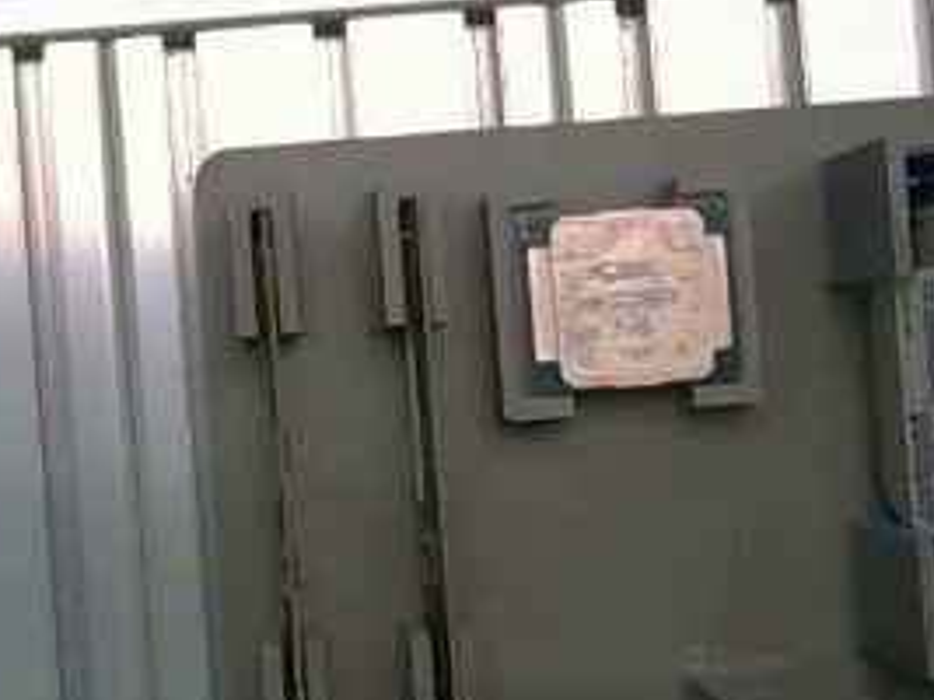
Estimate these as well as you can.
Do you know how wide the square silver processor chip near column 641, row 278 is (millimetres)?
~44 millimeters
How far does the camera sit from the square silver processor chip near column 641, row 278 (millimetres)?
~340 millimeters
